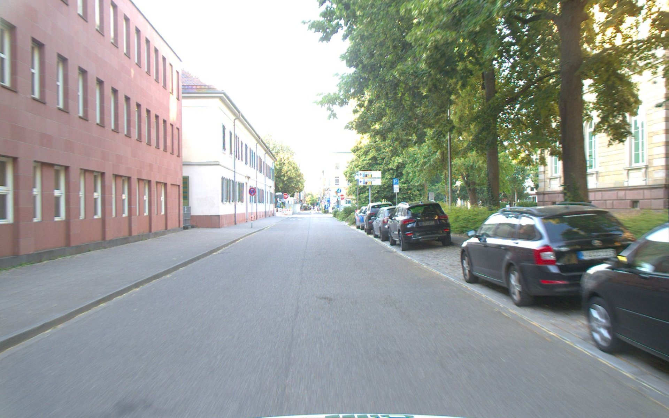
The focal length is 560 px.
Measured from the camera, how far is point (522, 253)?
8659mm

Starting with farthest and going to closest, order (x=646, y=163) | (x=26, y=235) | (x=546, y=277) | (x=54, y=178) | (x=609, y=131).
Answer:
(x=646, y=163) > (x=609, y=131) > (x=54, y=178) > (x=26, y=235) > (x=546, y=277)

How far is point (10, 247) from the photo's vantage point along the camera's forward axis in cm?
1334

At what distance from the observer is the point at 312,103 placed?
1825 centimetres

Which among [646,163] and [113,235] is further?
[646,163]

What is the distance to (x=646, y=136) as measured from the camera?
30.5m

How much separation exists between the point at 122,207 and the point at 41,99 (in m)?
7.16

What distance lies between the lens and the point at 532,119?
877 inches

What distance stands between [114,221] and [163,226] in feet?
24.7

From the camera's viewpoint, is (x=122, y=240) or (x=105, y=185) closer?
(x=105, y=185)

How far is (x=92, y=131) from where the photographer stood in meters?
18.3

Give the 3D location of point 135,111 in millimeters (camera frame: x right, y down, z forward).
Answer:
(-8403, -3690, 23143)

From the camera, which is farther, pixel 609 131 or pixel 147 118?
pixel 147 118

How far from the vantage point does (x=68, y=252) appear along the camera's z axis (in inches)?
645

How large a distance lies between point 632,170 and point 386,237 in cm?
1632

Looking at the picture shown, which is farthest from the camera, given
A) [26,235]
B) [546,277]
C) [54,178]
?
[54,178]

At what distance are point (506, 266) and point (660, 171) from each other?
2448 centimetres

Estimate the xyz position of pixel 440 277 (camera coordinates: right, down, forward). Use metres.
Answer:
(2.20, 1.51, 12.35)

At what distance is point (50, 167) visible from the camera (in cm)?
1548

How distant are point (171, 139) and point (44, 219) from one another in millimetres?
15021

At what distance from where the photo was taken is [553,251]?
8.02 meters

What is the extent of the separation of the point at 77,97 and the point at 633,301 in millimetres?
16442

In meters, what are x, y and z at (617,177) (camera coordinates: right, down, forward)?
(16.50, -1.61, 33.42)
